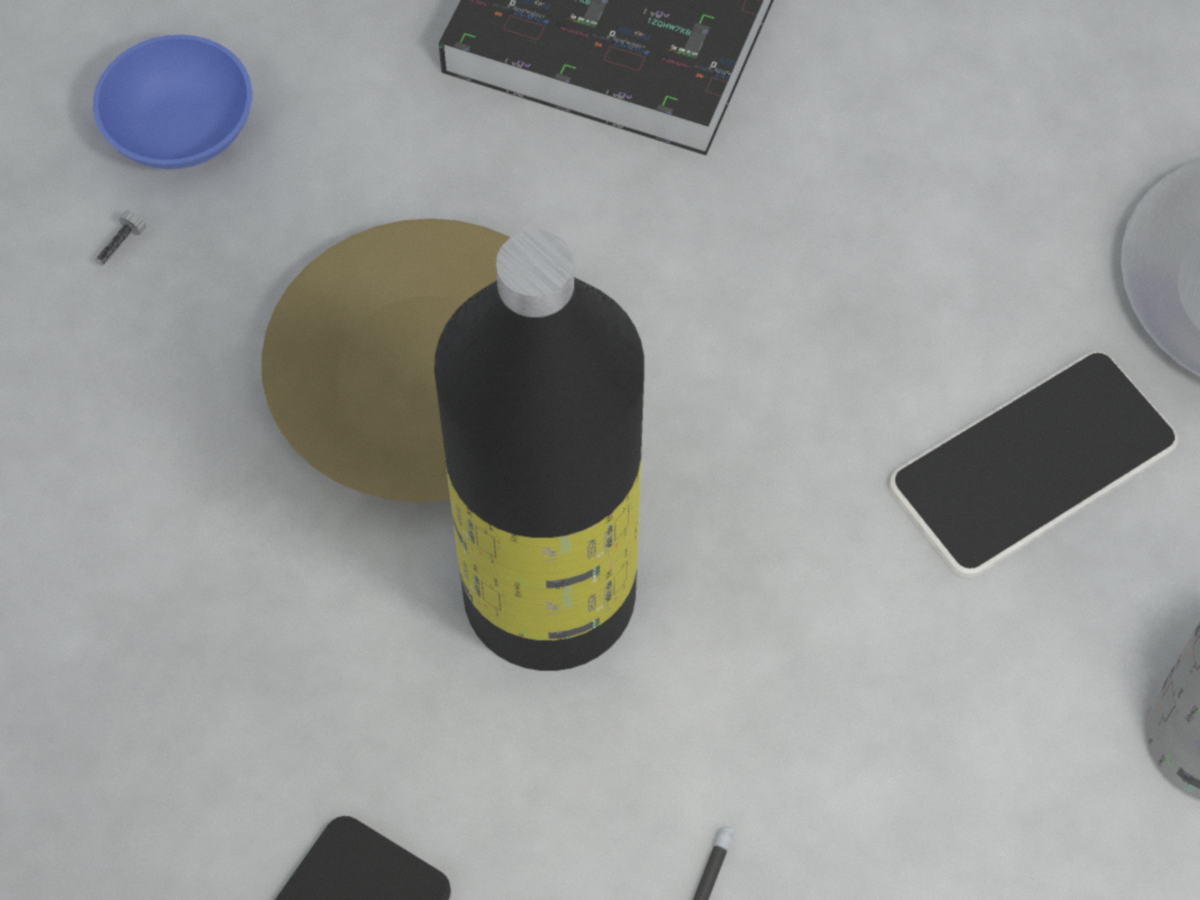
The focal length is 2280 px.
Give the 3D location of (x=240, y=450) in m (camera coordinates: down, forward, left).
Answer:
(0.000, 1.192, 0.188)

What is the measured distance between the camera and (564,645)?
43.59 inches

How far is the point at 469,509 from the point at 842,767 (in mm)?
243

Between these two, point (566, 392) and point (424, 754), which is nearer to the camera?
point (566, 392)

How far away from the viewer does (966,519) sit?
116.4 cm

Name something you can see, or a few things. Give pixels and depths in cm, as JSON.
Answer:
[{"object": "bowl", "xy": [173, 101], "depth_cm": 129.0}, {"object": "bottle", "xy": [543, 457], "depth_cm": 92.9}]

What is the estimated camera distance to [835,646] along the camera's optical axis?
114.1 centimetres

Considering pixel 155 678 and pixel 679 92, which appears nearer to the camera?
pixel 155 678

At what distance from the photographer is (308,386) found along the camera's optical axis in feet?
3.926

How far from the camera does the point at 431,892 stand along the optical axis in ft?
3.523

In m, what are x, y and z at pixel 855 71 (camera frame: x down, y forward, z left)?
(-0.217, 1.305, -0.147)

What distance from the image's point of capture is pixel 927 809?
110.2 cm

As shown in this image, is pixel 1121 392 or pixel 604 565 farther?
pixel 1121 392

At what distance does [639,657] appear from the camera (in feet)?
3.734

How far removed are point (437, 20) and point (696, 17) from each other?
6.03 inches

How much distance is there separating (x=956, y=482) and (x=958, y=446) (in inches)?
0.83

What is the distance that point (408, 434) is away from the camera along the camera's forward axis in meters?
1.192

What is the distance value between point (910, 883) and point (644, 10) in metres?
0.515
